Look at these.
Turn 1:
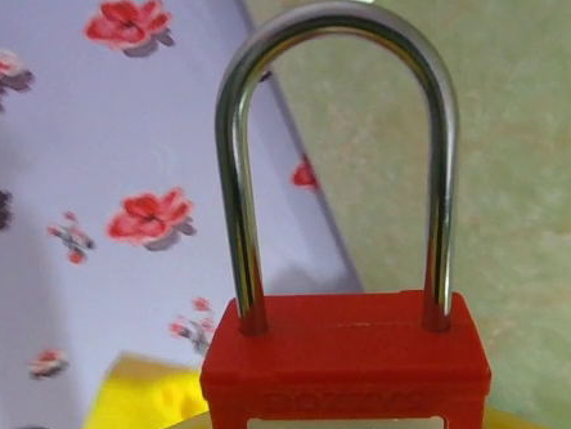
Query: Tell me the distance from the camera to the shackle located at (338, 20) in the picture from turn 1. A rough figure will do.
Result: Around 6 centimeters.
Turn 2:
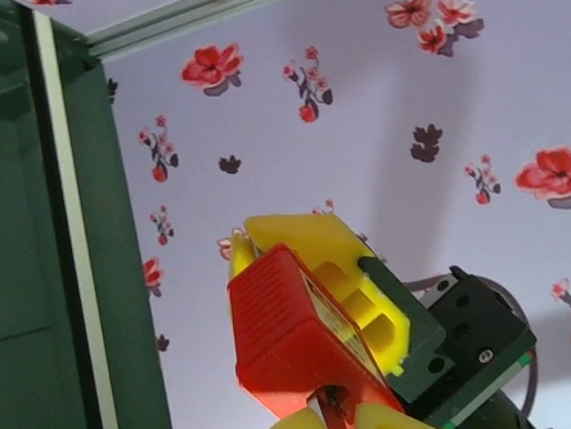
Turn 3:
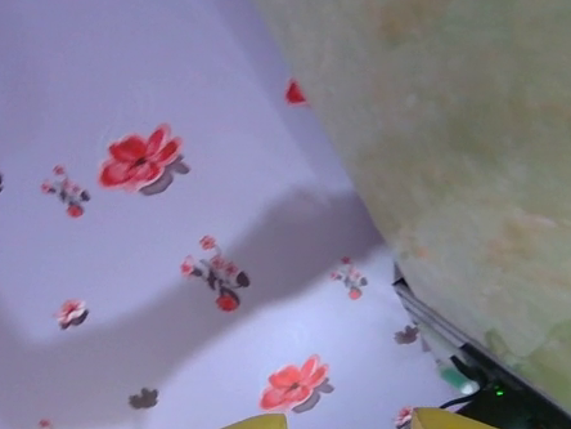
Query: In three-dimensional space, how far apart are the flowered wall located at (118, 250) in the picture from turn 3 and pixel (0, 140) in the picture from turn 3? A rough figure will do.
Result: Around 20 centimeters.
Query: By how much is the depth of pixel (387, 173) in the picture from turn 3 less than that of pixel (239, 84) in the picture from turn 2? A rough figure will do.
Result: 39 centimeters.
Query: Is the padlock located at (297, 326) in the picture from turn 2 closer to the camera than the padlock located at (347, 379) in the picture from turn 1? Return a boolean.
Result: False
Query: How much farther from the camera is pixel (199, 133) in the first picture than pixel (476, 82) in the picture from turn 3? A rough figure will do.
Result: 52 centimeters.
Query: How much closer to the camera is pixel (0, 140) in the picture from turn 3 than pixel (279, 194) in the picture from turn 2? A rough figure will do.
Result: 15 centimeters.
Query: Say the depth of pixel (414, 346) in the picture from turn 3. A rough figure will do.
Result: Around 80 centimeters.
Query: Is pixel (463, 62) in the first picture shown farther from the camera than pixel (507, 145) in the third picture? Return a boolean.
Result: True
